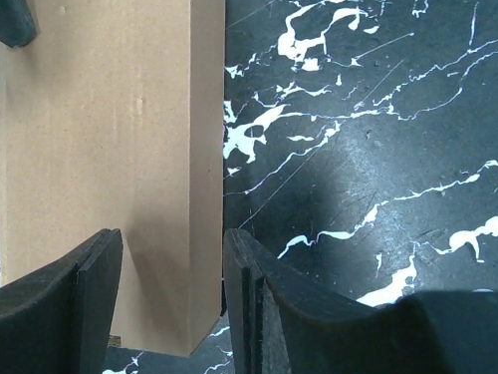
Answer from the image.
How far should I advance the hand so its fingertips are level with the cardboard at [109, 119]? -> 4.6 cm
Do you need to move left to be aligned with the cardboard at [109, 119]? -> yes
